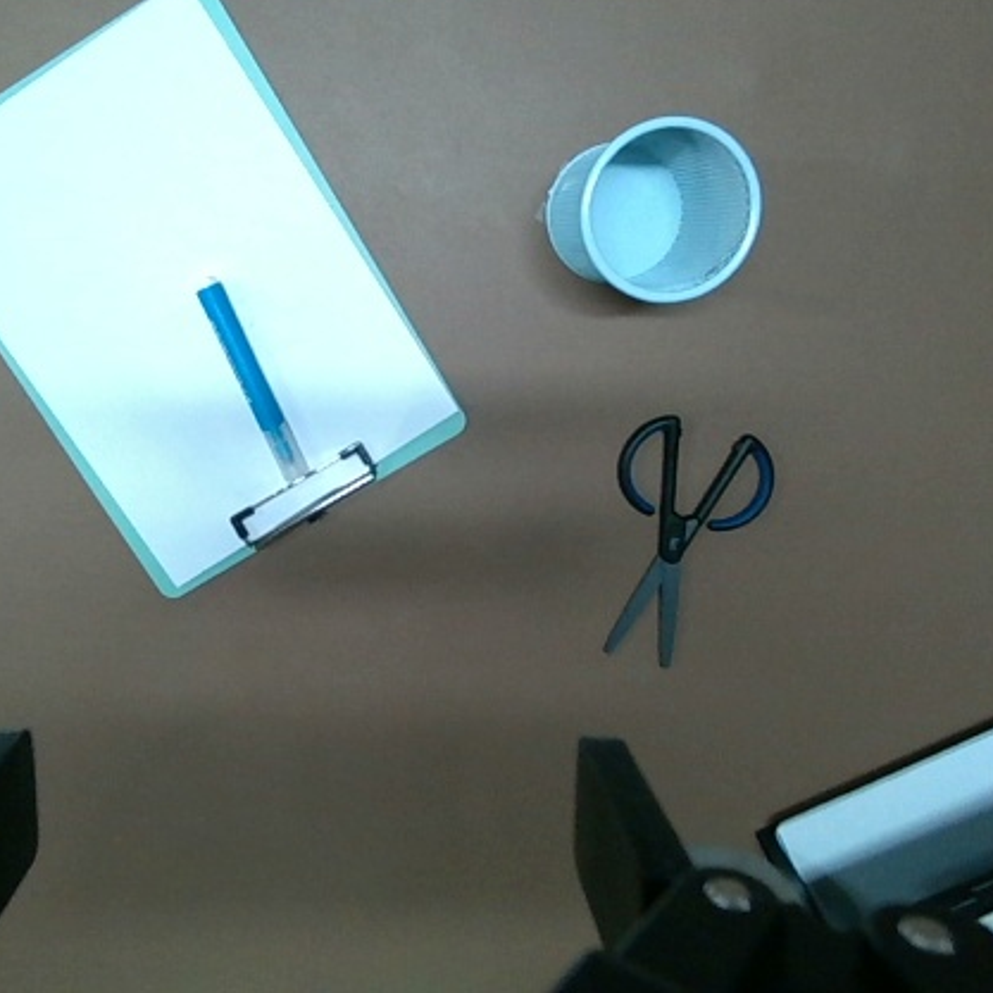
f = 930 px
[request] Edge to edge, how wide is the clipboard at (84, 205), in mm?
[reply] Probably around 222 millimeters.
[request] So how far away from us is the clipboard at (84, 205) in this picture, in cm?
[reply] I'd say 54.3 centimeters.
